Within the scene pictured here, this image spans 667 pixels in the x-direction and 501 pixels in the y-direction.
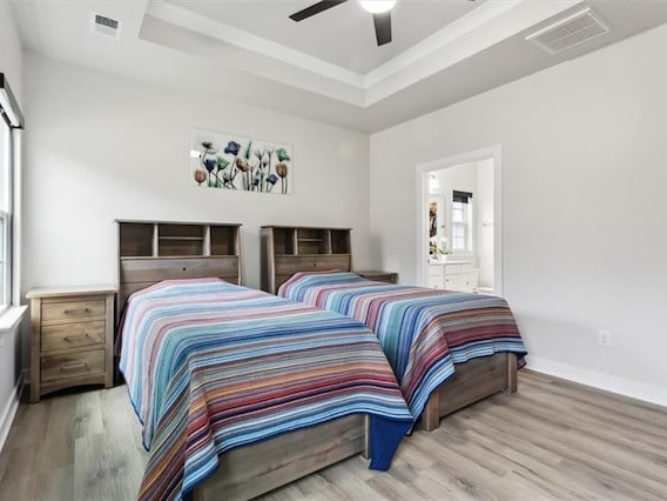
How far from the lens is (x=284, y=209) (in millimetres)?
4479

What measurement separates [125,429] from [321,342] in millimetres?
1415

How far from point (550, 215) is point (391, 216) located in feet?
6.59

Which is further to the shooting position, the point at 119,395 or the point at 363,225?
the point at 363,225

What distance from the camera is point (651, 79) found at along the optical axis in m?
2.77

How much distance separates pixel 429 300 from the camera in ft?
8.79

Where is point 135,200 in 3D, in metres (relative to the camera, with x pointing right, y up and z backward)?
(-1.84, 0.46, -3.54)

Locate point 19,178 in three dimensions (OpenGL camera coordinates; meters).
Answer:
(-2.44, 0.56, -2.97)

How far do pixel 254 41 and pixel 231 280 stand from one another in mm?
2203

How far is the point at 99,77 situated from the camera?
337 centimetres

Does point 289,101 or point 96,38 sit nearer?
point 96,38

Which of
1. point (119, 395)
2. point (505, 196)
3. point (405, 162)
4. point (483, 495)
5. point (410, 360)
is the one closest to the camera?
point (483, 495)

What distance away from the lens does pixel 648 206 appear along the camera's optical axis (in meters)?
2.78

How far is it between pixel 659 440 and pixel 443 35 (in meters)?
3.27

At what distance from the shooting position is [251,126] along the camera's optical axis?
4231mm

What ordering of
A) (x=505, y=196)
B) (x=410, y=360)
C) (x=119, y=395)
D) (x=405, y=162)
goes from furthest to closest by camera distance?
1. (x=405, y=162)
2. (x=505, y=196)
3. (x=119, y=395)
4. (x=410, y=360)

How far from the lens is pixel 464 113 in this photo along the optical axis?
4031 millimetres

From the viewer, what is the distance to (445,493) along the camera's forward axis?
1715 millimetres

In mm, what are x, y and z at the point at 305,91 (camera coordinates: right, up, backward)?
(-276, 1589, -3813)

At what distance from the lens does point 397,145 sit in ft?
16.0

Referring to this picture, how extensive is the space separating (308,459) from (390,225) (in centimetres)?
362

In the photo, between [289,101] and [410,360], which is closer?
[410,360]

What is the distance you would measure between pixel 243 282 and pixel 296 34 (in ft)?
8.13
